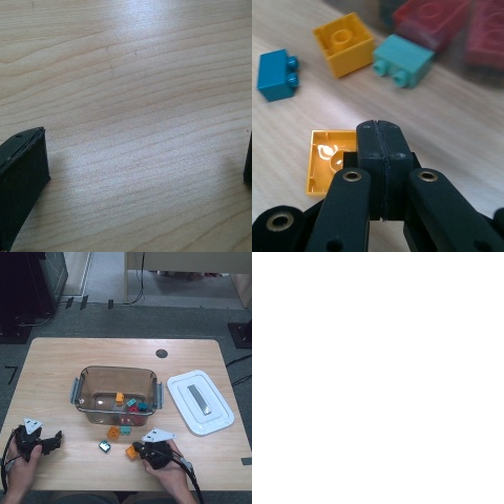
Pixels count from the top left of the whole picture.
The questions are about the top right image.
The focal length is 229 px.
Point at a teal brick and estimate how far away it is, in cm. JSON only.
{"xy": [400, 58], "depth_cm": 13.8}
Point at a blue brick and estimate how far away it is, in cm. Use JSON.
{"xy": [274, 76], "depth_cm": 14.8}
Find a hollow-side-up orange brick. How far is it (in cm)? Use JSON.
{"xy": [320, 159], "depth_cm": 10.8}
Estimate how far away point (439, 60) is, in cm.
15.0
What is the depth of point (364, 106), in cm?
14.3
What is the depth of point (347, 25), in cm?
15.3
